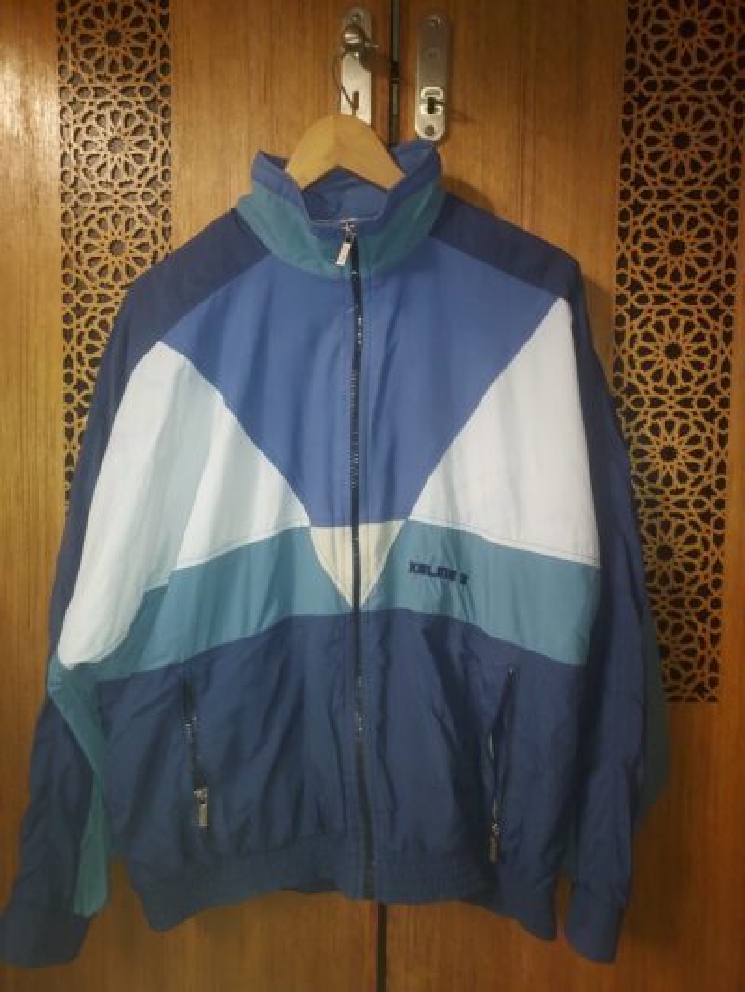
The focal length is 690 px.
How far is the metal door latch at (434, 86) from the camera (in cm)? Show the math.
Opposite edges: (435, 13), (430, 141)
Actual size ≈ 14.0 cm
Apparent size = √((435 − 430)² + (141 − 13)²) = 128 px
Depth = focal length × actual size ÷ apparent size = 690 × 14.0 ÷ 128 = 75.5 cm
